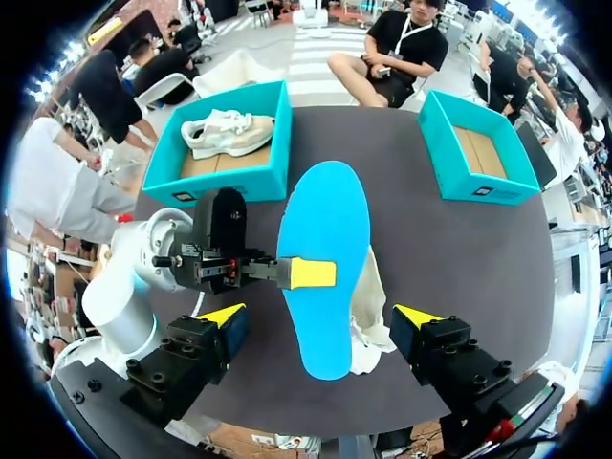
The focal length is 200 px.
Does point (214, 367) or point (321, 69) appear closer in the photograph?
point (214, 367)

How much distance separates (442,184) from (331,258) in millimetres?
445

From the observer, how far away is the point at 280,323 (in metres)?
0.412

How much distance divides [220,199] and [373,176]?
1.316 ft

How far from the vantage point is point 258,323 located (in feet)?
1.356

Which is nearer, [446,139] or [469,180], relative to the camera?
[469,180]

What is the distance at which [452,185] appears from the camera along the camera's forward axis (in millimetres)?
407

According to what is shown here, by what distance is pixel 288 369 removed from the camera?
15.19 inches

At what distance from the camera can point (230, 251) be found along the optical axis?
199 millimetres

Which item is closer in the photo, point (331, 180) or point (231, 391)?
point (331, 180)

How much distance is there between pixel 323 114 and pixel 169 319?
763mm

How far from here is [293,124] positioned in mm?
534

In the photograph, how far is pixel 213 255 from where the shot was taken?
164mm

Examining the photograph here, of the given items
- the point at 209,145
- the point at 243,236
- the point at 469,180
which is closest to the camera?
the point at 243,236

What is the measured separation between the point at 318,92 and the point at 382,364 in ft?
6.845

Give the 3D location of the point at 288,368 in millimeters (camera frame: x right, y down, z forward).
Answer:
(-73, 307, 386)

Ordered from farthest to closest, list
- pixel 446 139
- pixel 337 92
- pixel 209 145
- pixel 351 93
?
1. pixel 337 92
2. pixel 351 93
3. pixel 209 145
4. pixel 446 139

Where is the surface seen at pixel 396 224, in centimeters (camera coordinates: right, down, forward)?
(18.1, -2.6, 45.5)

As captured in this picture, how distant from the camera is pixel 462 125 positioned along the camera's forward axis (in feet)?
1.670

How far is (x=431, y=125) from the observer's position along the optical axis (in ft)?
1.476

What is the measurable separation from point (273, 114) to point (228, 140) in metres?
0.170

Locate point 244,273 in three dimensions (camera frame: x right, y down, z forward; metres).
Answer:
(-0.072, 0.036, 0.179)

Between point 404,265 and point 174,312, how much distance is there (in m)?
0.616
